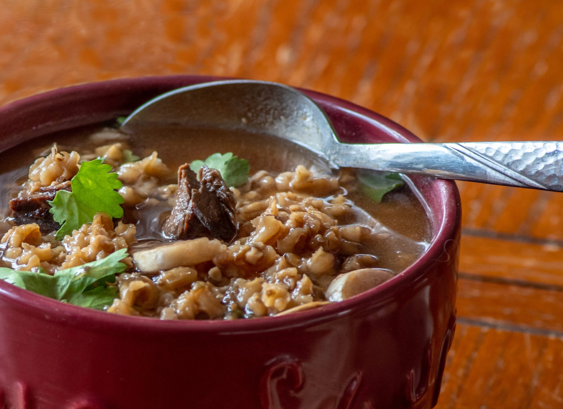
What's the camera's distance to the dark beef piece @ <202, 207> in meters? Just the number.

0.270

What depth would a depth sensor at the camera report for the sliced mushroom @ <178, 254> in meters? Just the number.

0.258

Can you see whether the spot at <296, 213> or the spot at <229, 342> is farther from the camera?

spot at <296, 213>

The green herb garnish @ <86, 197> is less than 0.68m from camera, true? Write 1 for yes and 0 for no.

1

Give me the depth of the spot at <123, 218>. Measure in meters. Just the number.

0.285

